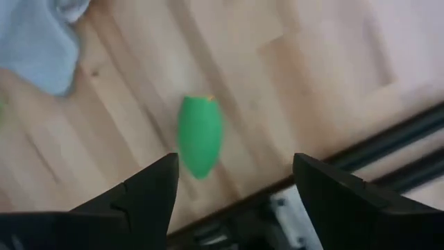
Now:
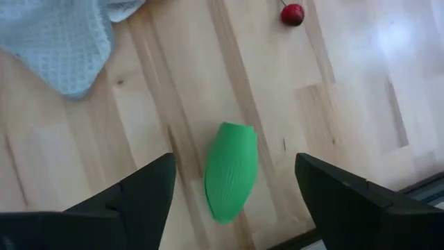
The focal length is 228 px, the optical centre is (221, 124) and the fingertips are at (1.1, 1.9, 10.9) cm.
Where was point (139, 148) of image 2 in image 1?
[127, 129]
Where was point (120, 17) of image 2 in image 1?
[75, 15]
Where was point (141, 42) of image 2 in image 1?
[104, 33]
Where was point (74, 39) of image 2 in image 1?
[45, 47]
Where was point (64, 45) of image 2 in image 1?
[39, 54]
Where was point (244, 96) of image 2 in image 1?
[208, 66]
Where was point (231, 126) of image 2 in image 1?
[191, 100]
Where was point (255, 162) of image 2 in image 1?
[219, 127]
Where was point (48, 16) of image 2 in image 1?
[20, 31]
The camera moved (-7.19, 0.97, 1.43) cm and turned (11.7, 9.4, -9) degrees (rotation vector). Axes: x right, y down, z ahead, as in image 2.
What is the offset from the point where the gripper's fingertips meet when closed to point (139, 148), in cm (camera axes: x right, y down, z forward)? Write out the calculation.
Match in image 1: (127, 129)
Lens distortion: small
With the camera's turn undone = (127, 129) rotated by (-11.7, -9.4, 9) degrees = (74, 159)
Parallax in x = 74 - 139 = -65 px
Pixels from centre = 74 - 221 = -147 px
Depth = (focal length * move right - pixels from centre * move ahead) / parallax = (228 * (-7.19) - (-147) * 1.43) / (-65) = (-1639.32 - (-210.21)) / (-65) = -1429.11 / (-65) = 22.0 cm
Right of the camera = (x - centre x) * depth / focal length = (139 - 221) * 22.0 / 228 = -7.9 cm
Down from the camera = (y - centre y) * depth / focal length = (148 - 124) * 22.0 / 228 = 2.3 cm
Offset = (right, down, depth) - fingertips = (-7.9, 2.3, 22.0) - (1.1, 1.9, 10.9) = (-9.0, 0.4, 11.1) cm
If I closed now, would that point be between the fingertips? no
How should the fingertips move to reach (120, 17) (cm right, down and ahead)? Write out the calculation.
Match in image 1: (75, 15)
Lens distortion: small
With the camera's turn undone = (75, 15) rotated by (-11.7, -9.4, 9) degrees = (49, 34)
Parallax in x = 49 - 120 = -71 px
Pixels from centre = 49 - 221 = -172 px
Depth = (focal length * move right - pixels from centre * move ahead) / parallax = (228 * (-7.19) - (-172) * 1.43) / (-71) = (-1639.32 - (-245.96)) / (-71) = -1393.36 / (-71) = 19.6 cm
Right of the camera ~ -8.8 cm
Down from the camera ~ -9.4 cm
Offset = (right, down, depth) - fingertips = (-8.8, -9.4, 19.6) - (1.1, 1.9, 10.9) = (-9.9, -11.3, 8.7) cm
If I closed now, would that point be between the fingertips? no
